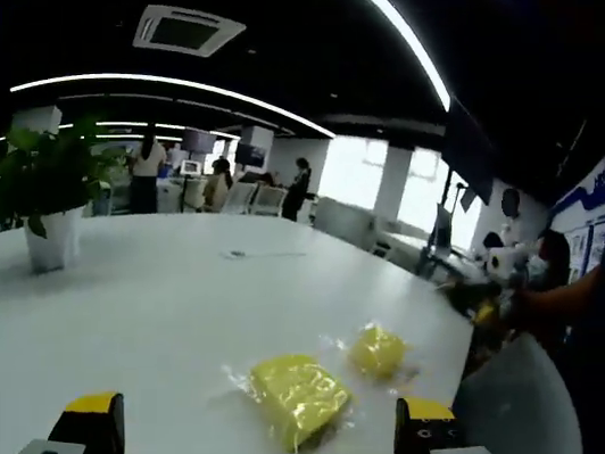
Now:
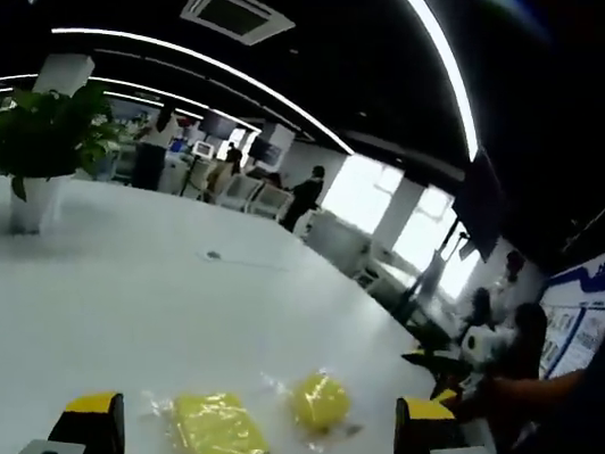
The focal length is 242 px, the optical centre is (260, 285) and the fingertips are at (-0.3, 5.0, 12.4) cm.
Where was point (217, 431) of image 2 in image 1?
[301, 388]
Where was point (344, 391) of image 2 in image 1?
[397, 339]
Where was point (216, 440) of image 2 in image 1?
[302, 397]
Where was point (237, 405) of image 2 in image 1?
[312, 362]
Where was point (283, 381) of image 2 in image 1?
[341, 339]
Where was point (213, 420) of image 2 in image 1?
[294, 379]
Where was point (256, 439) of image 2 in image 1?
[337, 390]
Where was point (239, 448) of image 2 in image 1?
[325, 400]
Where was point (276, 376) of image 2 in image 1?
[333, 336]
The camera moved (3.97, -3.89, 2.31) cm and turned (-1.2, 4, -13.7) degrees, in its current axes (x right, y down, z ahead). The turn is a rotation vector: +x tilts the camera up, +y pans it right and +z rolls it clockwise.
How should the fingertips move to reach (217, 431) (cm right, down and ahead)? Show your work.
In image 1: (301, 388)
Lens distortion: too large to triangulate
Depth ≈ 19.0 cm
Right of the camera ≈ -3.9 cm
Down from the camera ≈ 13.4 cm
From the fingertips = (right, down, depth) - fingertips = (-3.9, 13.4, 19.0) - (-0.3, 5.0, 12.4) = (-3.6, 8.4, 6.6) cm
Between the fingers? no
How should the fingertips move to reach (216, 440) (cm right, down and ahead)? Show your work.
In image 1: (302, 397)
Lens distortion: too large to triangulate
Depth ≈ 18.2 cm
Right of the camera ≈ -3.9 cm
Down from the camera ≈ 13.9 cm
From the fingertips = (right, down, depth) - fingertips = (-3.9, 13.9, 18.2) - (-0.3, 5.0, 12.4) = (-3.6, 8.9, 5.8) cm
Between the fingers? no
